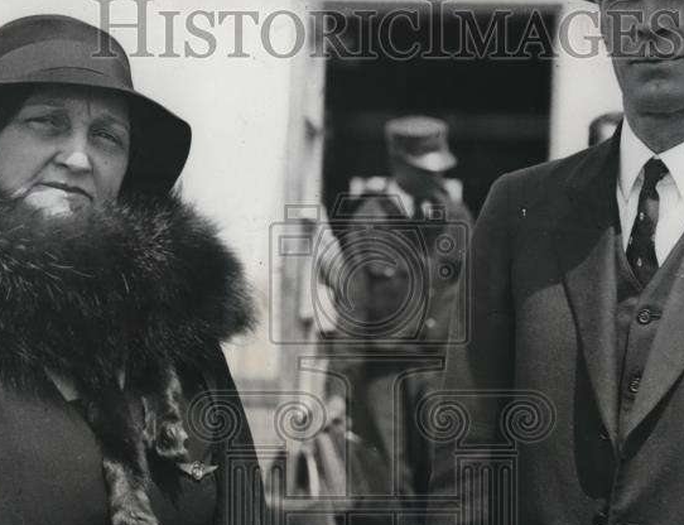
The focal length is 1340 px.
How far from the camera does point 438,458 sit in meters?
2.90

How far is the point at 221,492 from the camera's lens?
285 cm

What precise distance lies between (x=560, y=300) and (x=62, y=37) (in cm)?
121

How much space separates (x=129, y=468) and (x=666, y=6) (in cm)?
146

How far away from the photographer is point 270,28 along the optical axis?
2.96 m

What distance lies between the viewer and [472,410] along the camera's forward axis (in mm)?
2870

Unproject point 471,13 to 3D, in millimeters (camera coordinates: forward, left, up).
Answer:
(2943, -285, 548)

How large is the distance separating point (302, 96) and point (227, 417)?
2.38 ft

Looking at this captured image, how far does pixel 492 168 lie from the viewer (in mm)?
2930

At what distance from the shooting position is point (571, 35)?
2.91 metres

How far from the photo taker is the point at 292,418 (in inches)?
116

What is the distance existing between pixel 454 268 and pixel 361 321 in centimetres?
24

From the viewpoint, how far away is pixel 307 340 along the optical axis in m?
2.94

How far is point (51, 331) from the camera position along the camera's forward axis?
277cm

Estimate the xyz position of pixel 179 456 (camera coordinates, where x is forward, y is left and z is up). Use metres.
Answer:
(2.75, 0.33, -0.40)

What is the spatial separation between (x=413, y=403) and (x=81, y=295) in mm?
742

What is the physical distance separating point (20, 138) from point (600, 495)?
1418 mm

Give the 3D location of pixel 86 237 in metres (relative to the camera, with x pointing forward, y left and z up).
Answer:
(2.82, 0.54, 0.05)
